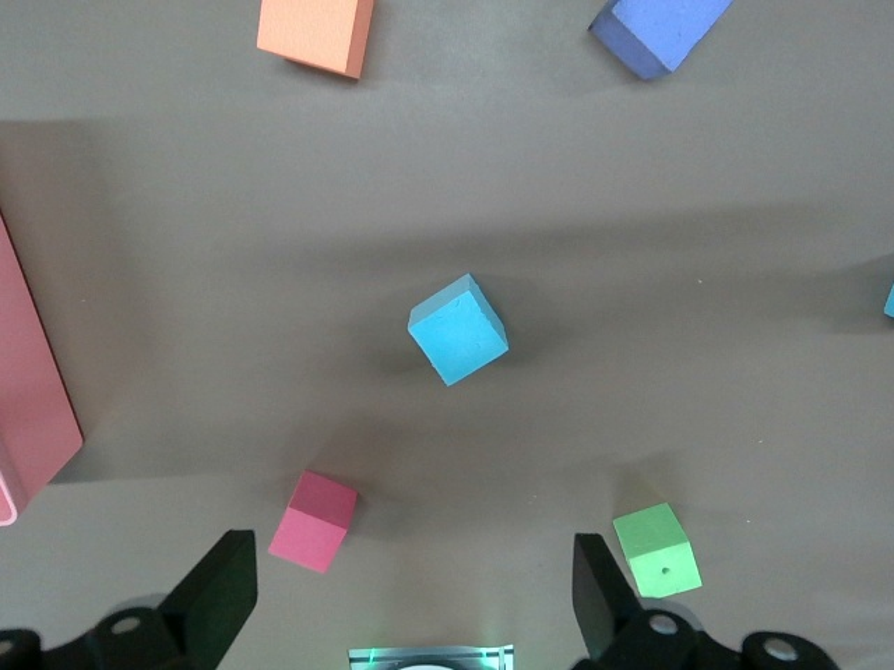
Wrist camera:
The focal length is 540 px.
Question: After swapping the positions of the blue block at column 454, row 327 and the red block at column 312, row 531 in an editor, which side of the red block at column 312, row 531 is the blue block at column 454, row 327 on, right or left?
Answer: left

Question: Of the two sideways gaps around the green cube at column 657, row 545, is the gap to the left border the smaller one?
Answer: no

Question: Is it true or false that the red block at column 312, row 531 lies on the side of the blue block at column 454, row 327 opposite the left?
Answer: false

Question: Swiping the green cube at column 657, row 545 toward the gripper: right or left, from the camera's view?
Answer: left

